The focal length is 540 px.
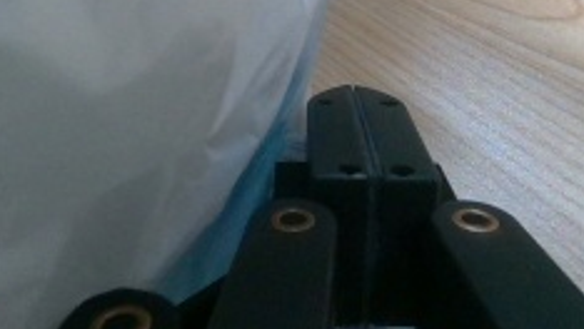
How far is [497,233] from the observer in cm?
6.8

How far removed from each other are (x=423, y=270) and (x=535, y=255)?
0.054 ft

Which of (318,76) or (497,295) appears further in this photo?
(318,76)

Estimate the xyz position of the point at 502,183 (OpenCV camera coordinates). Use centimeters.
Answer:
(4.6, 0.4, 11.8)

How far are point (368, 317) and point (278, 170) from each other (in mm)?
26

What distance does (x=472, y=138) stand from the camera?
0.409ft

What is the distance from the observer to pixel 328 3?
0.504 ft

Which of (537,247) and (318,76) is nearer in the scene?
(537,247)

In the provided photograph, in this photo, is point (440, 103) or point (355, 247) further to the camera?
point (440, 103)

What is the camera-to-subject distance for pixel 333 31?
15.0 cm

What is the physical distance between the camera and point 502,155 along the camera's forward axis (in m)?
0.121

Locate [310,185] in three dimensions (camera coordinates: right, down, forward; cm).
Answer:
(0.3, 0.3, 7.9)

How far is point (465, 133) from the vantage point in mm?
126

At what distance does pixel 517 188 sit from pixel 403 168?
5.0 cm

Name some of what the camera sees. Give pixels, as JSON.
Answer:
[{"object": "white plastic bag", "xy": [18, 63]}]

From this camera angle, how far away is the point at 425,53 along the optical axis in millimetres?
139

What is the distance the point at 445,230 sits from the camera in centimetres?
6.9
